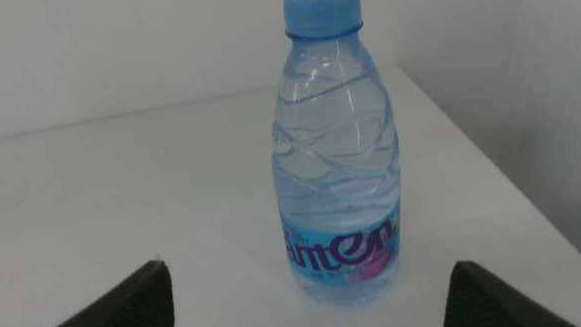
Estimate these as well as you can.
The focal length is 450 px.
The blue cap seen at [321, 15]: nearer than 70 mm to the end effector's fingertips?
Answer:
No.
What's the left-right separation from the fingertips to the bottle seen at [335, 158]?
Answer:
16 mm right.
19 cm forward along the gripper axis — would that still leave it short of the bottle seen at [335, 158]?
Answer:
No.
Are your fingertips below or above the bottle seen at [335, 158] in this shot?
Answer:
Below.
